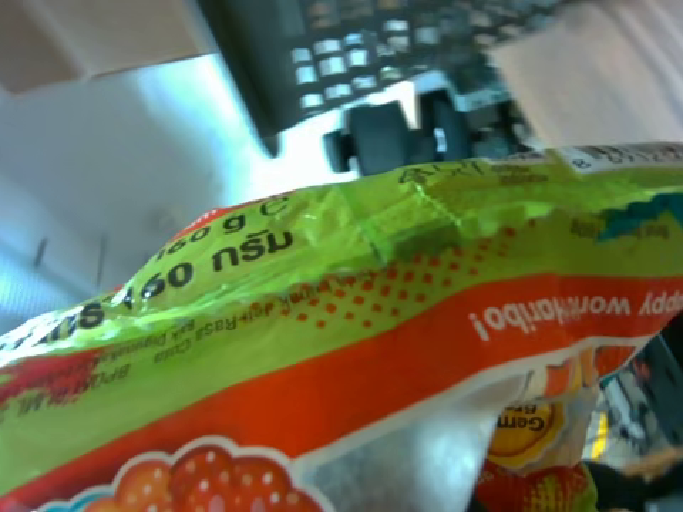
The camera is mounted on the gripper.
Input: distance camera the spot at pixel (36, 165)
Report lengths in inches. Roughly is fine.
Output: Around 102 in.
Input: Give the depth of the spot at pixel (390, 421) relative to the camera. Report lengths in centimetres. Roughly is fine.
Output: Around 6 cm.
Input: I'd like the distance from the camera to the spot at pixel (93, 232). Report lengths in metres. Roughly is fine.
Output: 3.02 m, roughly.
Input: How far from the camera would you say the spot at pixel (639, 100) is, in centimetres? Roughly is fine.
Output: Maybe 32 cm.
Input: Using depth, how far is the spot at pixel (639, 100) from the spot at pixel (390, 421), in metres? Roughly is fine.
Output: Best guess: 0.35 m.
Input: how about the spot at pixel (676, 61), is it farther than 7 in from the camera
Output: yes
